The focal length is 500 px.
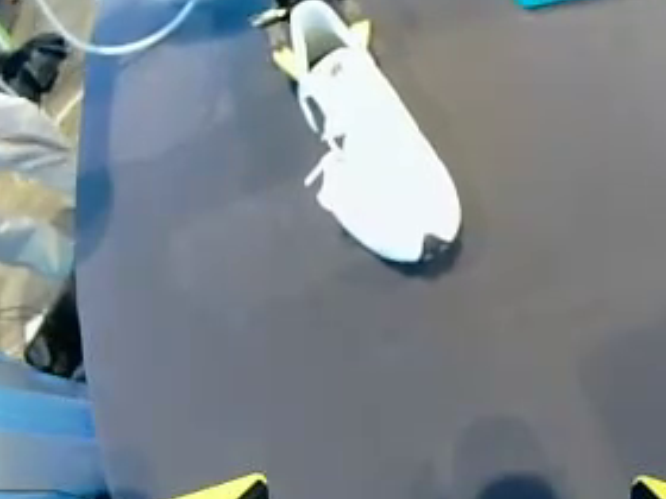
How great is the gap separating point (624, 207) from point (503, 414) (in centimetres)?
22.9

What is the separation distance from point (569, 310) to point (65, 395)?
873 millimetres

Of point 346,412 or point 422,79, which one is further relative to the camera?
point 422,79

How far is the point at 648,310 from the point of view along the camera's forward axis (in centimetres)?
37.5

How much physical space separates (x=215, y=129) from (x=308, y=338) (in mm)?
299

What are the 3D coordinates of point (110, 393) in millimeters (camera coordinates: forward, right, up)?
(515, -260, -151)

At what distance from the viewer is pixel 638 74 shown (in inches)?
18.28

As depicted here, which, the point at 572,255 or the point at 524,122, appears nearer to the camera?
the point at 572,255

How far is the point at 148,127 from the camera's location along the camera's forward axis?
65.1 centimetres

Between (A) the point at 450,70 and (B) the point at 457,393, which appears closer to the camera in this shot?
(B) the point at 457,393

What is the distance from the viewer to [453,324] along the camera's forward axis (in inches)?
16.79

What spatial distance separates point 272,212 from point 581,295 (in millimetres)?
320

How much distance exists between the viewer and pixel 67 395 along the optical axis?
0.840 meters

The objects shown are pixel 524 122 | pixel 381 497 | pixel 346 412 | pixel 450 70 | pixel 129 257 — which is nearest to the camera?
pixel 381 497

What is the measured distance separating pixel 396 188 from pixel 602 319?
0.701ft

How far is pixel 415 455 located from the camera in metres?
0.395

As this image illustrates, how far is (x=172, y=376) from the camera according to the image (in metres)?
0.496

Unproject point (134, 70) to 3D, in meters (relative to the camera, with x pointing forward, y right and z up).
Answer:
(0.721, -0.327, 0.285)

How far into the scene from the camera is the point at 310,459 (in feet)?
1.382

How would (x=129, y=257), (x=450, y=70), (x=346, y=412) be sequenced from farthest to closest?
1. (x=129, y=257)
2. (x=450, y=70)
3. (x=346, y=412)

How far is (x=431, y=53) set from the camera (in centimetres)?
55.1

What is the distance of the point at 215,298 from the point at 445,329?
0.785 ft

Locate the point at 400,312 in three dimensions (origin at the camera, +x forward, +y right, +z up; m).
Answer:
(0.446, 0.061, -0.057)
